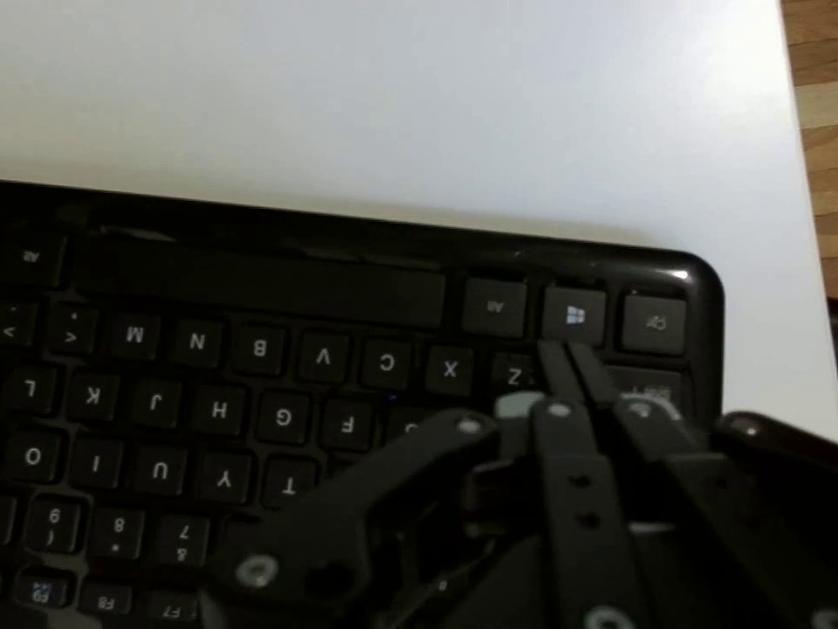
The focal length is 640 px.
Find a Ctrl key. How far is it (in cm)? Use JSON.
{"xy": [653, 323], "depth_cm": 18.8}
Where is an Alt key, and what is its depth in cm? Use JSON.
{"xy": [493, 307], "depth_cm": 19.0}
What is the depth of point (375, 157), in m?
0.211
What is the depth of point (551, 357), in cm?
15.4
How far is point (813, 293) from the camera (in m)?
0.204
